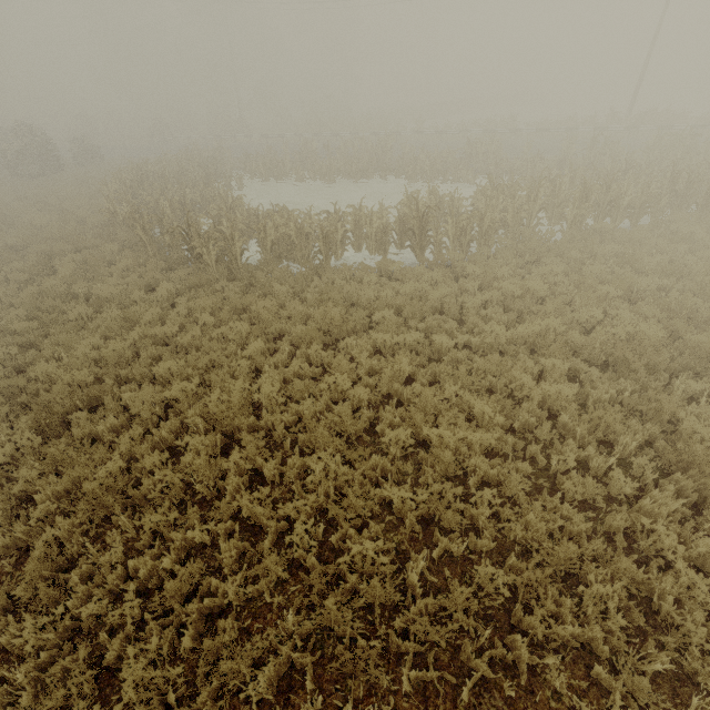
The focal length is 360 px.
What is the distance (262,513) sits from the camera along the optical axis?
15.6ft

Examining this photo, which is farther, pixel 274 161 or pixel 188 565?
pixel 274 161

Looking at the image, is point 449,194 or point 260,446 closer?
point 260,446

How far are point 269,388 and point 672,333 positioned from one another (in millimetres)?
8980

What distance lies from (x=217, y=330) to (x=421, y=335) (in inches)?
188

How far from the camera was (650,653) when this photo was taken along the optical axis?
12.1ft

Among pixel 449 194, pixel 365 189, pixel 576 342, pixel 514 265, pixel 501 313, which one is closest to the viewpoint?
pixel 576 342

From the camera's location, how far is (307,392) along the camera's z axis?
23.0ft

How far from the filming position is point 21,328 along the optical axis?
355 inches

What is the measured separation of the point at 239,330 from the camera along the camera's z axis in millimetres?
8398

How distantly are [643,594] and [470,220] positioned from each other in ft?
34.8

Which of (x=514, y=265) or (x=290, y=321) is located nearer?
(x=290, y=321)

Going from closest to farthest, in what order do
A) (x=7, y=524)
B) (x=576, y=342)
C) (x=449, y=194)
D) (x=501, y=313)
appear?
(x=7, y=524)
(x=576, y=342)
(x=501, y=313)
(x=449, y=194)

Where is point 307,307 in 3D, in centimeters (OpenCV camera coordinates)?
(-128, -128, 962)

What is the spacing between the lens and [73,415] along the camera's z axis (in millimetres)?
6656

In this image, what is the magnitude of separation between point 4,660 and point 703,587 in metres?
7.77

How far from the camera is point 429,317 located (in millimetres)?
8484

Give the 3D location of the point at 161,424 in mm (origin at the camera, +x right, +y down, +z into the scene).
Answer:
(-3523, 1262, 6461)

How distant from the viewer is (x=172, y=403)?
267 inches

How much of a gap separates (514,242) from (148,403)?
1160cm

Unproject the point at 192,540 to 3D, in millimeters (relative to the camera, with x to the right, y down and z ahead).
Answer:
(-2225, 2544, 4859)
